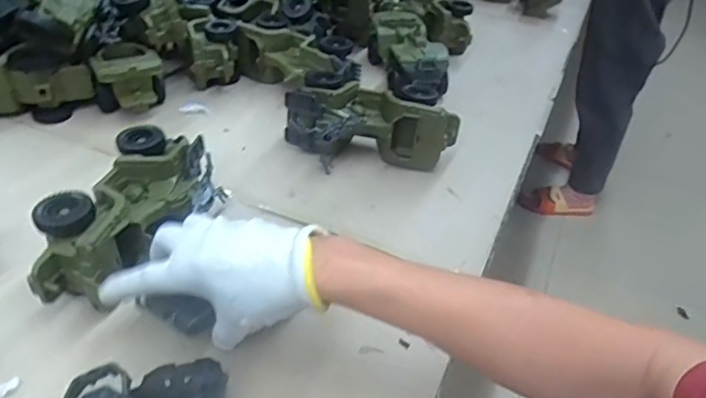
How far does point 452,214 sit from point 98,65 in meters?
0.462

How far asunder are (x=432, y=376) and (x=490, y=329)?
0.096m

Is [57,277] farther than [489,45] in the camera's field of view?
No

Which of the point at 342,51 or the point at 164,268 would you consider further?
the point at 342,51

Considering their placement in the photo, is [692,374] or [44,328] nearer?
[692,374]

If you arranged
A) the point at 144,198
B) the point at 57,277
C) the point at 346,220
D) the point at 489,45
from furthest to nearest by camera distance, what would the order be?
1. the point at 489,45
2. the point at 346,220
3. the point at 144,198
4. the point at 57,277

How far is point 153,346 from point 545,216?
4.971ft

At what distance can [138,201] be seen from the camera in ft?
1.654

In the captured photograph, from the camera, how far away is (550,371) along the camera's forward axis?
1.130ft

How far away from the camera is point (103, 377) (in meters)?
0.390

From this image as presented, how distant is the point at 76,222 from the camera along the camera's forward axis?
17.49 inches

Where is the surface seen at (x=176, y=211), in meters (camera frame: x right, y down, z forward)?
(-0.161, 0.011, 0.510)

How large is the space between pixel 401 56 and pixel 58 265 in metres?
0.497

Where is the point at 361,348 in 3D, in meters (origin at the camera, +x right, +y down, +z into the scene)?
(0.007, 0.121, 0.451)

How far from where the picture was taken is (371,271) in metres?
0.371

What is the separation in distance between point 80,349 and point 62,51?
382mm

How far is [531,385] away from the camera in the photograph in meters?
0.356

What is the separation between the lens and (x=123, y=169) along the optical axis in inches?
19.73

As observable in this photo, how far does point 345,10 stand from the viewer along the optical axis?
2.841 feet

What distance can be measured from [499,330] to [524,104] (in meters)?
0.694

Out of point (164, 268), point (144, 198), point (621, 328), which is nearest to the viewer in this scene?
point (621, 328)

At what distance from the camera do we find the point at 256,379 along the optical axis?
16.63 inches

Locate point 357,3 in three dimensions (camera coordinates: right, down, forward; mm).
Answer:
(6, -293, 838)
